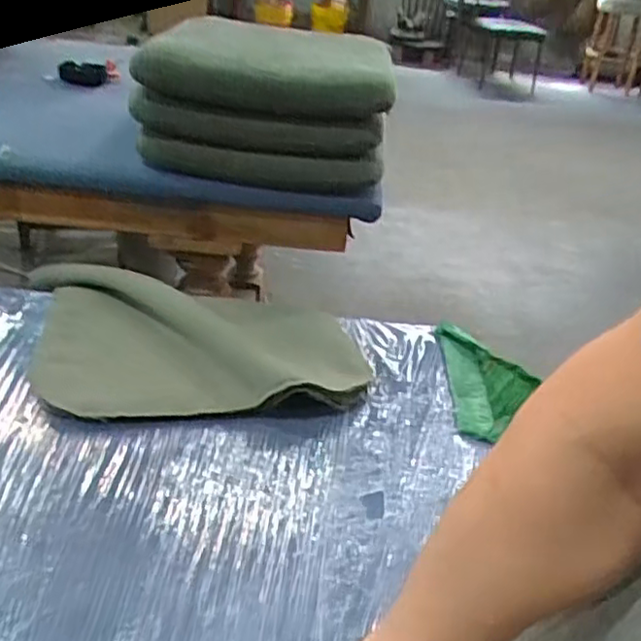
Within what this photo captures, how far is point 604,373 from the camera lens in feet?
1.015

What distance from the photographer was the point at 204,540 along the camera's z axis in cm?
68.8

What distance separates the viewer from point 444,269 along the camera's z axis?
259.9 cm

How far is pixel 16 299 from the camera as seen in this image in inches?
39.90

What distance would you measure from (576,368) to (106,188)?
3.456ft

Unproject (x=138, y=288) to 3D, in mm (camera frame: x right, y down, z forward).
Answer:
(-268, -46, 993)

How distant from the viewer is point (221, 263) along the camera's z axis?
1.306m

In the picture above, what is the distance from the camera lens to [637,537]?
0.324m

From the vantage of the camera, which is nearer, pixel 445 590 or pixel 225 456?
pixel 445 590

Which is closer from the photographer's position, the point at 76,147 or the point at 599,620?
the point at 599,620

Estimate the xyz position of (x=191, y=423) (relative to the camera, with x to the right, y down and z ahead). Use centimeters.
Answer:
(-15.8, 12.7, 82.9)

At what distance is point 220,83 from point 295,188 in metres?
0.219

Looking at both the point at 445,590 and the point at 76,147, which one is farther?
the point at 76,147

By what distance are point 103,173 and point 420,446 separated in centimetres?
75.1

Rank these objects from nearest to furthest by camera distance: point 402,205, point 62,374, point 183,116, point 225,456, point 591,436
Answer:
point 591,436 → point 225,456 → point 62,374 → point 183,116 → point 402,205

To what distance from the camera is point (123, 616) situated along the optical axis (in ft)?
2.009

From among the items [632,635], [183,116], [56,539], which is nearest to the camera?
[632,635]

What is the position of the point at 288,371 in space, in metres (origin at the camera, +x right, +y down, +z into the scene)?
(-0.040, 0.065, 0.862)

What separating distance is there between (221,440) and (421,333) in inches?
15.40

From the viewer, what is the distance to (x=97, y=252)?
2162mm

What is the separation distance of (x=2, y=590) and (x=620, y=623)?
0.532 m

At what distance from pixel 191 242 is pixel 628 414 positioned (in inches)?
41.25

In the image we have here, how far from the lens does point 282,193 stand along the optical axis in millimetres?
1179
